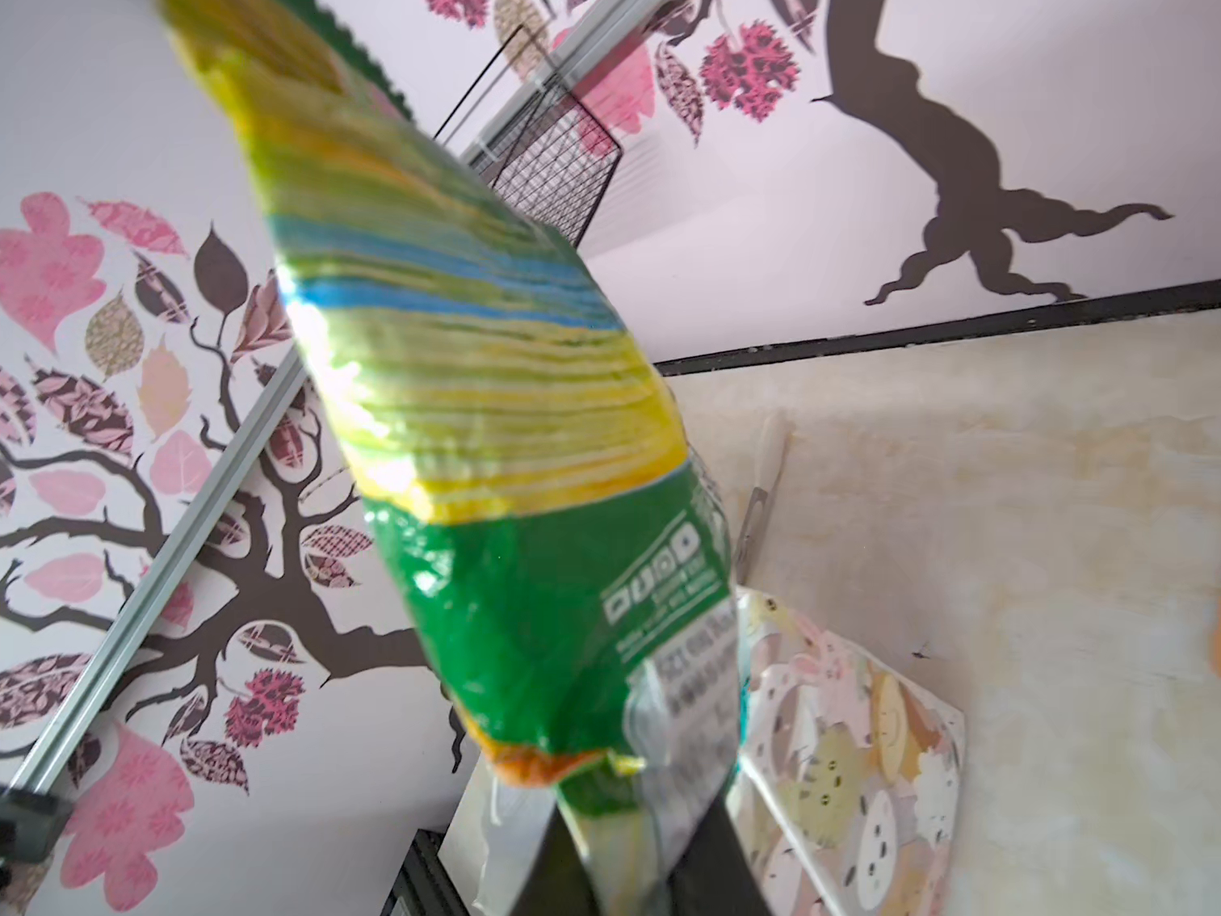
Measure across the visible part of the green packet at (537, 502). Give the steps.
Physical size: about 9.5 cm
Opposite edges: (321, 9), (687, 842)
Size in the image = sqrt((687 - 321)^2 + (842 - 9)^2) = 910 px
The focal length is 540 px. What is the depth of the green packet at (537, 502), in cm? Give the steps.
Distance from the camera = focal length * physical size / size in the image = 540 * 9.5 / 910 = 5.6 cm
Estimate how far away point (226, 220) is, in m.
0.644
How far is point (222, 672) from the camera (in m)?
0.640
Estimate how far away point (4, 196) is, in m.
0.535
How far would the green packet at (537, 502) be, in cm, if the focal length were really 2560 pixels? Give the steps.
Distance from the camera = focal length * physical size / size in the image = 2560 * 9.5 / 910 = 26.7 cm
